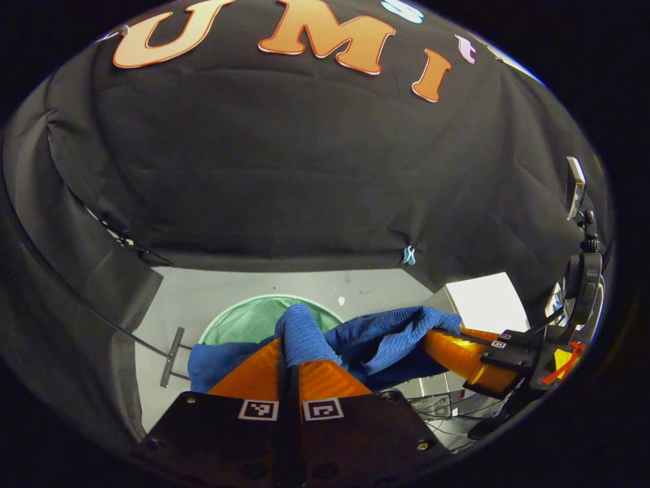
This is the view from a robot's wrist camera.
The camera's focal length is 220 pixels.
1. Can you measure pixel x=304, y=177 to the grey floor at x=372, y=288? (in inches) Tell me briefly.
That's roughly 37.2in.
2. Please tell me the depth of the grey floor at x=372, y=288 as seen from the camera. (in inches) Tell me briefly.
About 51.2in from the camera.
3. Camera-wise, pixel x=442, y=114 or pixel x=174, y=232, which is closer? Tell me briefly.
The nearer one is pixel x=442, y=114.
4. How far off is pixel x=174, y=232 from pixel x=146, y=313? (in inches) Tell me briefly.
approx 21.5in
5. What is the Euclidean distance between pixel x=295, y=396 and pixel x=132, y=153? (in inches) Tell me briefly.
Approximately 25.8in.
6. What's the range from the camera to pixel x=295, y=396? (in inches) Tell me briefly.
It's 2.8in away.
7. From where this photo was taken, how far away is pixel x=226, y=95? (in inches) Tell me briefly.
Maybe 12.8in.
